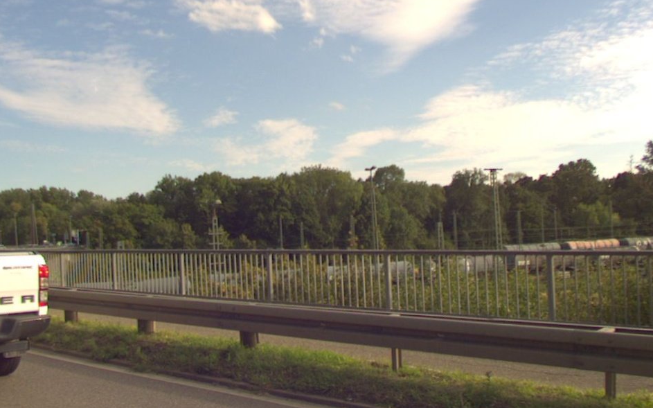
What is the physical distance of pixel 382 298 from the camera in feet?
33.4

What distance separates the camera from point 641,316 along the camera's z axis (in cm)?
831

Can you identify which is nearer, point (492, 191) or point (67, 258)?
point (67, 258)

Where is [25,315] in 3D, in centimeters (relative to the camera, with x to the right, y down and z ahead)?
(-300, 108, 665)

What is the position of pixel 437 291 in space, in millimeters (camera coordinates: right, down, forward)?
(1771, 1385, 11266)

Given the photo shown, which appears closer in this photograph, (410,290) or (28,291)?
(28,291)

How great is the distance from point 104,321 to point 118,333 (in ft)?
7.03

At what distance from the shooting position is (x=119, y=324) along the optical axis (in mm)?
9374

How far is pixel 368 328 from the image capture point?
6.62 metres

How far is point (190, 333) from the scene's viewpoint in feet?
30.4

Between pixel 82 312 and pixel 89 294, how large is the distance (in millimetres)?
259

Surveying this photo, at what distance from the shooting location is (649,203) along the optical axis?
13.3 meters

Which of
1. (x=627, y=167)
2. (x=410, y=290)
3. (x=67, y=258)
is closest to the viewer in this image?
(x=410, y=290)

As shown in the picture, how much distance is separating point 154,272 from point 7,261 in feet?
22.6

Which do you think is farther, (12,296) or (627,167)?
(627,167)

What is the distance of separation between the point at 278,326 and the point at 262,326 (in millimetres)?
242

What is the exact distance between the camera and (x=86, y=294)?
9.53 meters

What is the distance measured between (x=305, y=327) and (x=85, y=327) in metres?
4.35

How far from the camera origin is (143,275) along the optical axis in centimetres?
1378

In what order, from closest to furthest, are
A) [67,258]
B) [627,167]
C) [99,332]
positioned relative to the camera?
1. [99,332]
2. [627,167]
3. [67,258]

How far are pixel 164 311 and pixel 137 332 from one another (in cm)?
108

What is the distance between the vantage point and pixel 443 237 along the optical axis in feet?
161

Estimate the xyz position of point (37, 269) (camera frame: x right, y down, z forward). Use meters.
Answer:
(-2.97, 0.65, 6.87)
